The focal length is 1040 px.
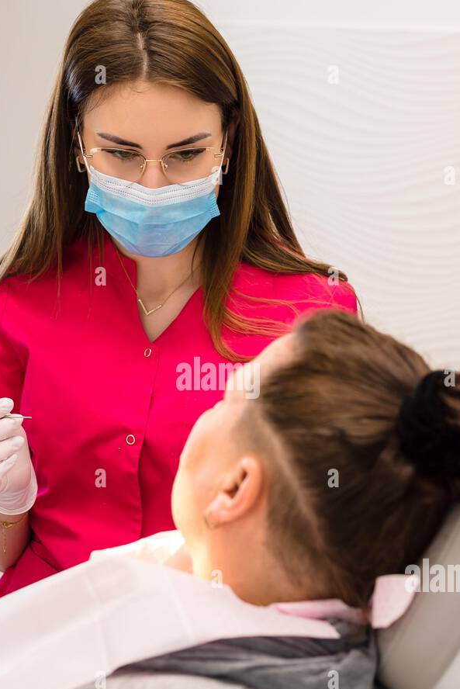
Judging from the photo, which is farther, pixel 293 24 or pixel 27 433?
pixel 293 24

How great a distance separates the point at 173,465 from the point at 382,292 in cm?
106

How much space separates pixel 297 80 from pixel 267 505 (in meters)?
1.67

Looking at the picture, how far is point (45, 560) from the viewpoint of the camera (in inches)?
62.2

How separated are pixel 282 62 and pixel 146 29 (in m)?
1.06

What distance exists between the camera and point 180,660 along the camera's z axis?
3.11 feet

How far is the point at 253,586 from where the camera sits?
1044mm

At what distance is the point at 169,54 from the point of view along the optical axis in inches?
57.2

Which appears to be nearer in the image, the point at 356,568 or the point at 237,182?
the point at 356,568

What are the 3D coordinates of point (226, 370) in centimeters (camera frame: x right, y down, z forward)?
(0, 4, 155)

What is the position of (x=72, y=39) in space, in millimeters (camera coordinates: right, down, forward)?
(-231, -446, 1562)

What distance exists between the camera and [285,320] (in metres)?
1.59

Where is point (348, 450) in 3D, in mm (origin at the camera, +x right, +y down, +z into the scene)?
(109, 98, 959)

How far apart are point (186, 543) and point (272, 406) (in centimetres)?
21

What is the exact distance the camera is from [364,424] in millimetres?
960

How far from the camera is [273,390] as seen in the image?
1.03 meters

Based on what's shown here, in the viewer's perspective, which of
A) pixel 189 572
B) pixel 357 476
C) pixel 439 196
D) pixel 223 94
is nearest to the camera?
pixel 357 476

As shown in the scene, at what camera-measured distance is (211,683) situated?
0.92 metres

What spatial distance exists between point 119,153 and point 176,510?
0.59 m

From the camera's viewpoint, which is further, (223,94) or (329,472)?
(223,94)

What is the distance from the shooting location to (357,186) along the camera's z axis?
8.08 feet

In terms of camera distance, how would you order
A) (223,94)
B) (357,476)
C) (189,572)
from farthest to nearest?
(223,94), (189,572), (357,476)

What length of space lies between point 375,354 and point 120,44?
69cm
